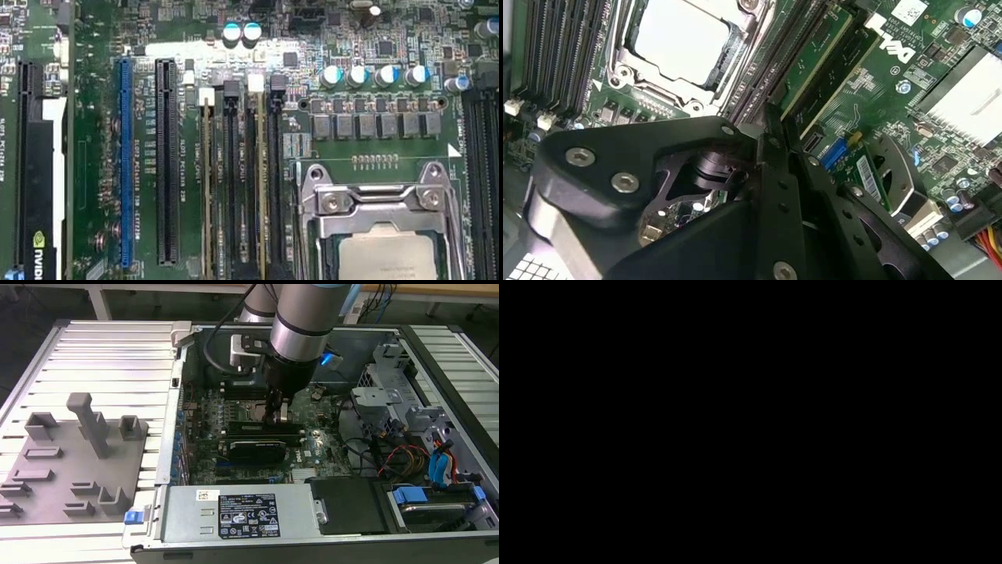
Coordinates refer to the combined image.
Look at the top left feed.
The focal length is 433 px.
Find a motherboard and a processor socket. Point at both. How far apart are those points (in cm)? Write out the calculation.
Motherboard: pixel (161, 13), depth ~ 20.3 cm
Processor socket: pixel (391, 258), depth ~ 18.9 cm
Difference across the image ~ 15.2 cm
Depth difference = 20.3 - 18.9 = 1.4 cm
Total distance = sqrt(difference across the image**2 + depth difference**2) = sqrt(15.2**2 + 1.4**2) = 15.3 cm
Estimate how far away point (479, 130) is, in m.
0.20
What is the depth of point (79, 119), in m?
0.13
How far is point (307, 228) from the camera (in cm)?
19.3
